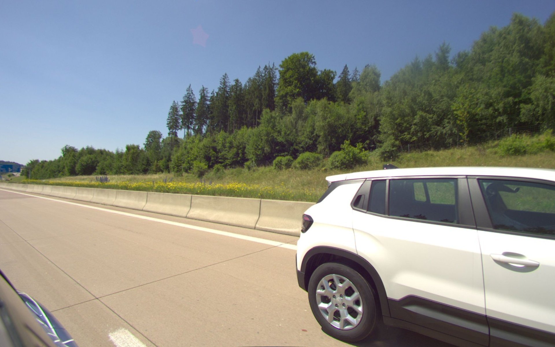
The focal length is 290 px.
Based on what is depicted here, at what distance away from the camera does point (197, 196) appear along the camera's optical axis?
10197 millimetres

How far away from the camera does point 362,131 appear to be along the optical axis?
45.7m

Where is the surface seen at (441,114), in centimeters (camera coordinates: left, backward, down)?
(-1990, -3412, -665)

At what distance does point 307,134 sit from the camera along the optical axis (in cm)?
4809

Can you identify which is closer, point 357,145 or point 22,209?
point 22,209

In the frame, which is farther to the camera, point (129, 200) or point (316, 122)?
point (316, 122)

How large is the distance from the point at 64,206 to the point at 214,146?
45922 mm

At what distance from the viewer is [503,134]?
3468 cm

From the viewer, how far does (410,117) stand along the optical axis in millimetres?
37338

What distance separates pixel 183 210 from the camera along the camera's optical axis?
10585 millimetres

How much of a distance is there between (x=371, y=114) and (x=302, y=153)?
1241 cm

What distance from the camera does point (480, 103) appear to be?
35.6 meters

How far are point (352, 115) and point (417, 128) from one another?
12.1m

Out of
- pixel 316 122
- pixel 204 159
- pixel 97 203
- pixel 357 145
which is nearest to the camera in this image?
pixel 97 203

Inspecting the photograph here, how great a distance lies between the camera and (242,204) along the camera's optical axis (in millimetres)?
8641

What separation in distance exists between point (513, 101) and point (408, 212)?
39.5m

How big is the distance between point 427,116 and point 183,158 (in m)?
53.2

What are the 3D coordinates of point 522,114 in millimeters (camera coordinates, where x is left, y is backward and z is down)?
(-26897, -31129, -6032)

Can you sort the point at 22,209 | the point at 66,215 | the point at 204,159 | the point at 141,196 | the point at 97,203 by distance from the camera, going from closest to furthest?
the point at 66,215 → the point at 141,196 → the point at 22,209 → the point at 97,203 → the point at 204,159

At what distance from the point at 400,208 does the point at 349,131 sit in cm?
4244

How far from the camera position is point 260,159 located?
51134 mm

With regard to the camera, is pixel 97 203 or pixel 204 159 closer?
pixel 97 203

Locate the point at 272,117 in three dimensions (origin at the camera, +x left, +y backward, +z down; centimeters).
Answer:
(9, -5355, -992)
